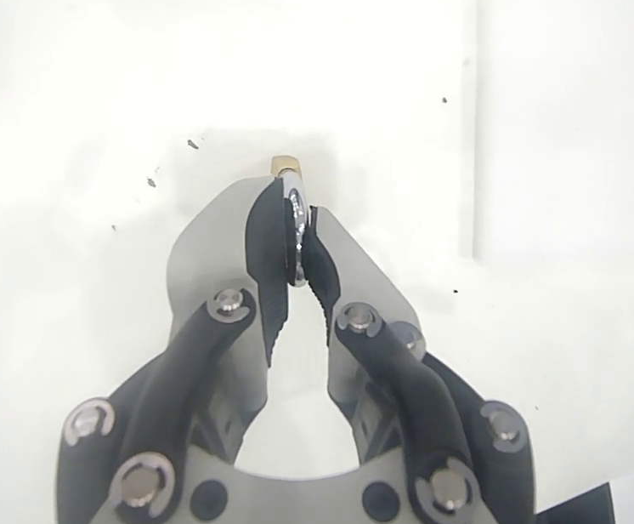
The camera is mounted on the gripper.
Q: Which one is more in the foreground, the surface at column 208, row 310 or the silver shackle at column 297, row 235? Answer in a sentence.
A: Comparing how far the surface at column 208, row 310 and the silver shackle at column 297, row 235 are from the camera, the nearer is the surface at column 208, row 310.
